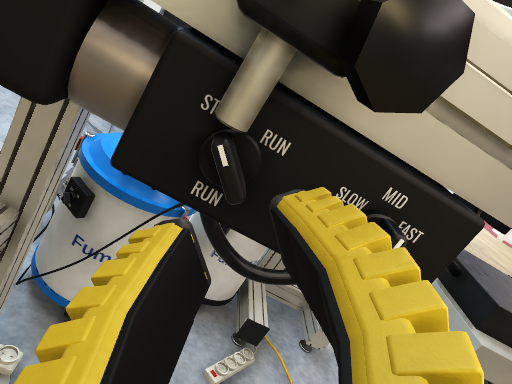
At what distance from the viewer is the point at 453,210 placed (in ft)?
0.69

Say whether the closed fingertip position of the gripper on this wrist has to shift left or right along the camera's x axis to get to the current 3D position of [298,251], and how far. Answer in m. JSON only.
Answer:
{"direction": "right", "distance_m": 0.018}

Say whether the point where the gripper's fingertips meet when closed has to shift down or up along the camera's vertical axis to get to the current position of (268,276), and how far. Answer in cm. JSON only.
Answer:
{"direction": "down", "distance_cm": 17.4}

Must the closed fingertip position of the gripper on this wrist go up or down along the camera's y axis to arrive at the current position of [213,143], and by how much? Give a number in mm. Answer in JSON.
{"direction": "up", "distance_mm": 40}

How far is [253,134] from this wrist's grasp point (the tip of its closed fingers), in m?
0.07

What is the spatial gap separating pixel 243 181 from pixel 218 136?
0.077ft

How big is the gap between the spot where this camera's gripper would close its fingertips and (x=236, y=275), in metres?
1.31

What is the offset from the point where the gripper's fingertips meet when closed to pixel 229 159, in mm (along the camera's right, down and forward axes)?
(-5, -33, 27)

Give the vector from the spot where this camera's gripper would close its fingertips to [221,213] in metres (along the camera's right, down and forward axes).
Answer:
(-0.012, -0.008, 0.068)

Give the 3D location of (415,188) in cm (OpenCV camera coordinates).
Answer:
(8.2, -0.2, 20.4)

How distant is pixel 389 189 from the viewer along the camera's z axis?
0.20 metres

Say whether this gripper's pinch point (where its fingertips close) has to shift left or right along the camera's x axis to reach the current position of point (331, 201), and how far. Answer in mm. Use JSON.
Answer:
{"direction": "right", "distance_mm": 29}

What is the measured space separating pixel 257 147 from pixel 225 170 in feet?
0.08

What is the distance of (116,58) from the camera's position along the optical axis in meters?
0.20

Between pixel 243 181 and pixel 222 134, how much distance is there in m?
0.02

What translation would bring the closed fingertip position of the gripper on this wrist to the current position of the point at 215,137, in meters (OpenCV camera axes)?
(-0.012, -0.043, 0.033)

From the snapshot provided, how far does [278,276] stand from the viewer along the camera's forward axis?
36.06 inches

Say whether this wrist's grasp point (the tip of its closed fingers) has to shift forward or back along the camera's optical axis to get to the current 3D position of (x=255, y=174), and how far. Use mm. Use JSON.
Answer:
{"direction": "forward", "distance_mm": 51}

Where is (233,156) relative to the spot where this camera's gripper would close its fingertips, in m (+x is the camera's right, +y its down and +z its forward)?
(-0.004, -0.034, 0.028)

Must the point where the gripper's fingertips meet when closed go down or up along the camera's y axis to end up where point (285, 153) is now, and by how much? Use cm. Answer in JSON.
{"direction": "up", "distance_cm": 3.8}
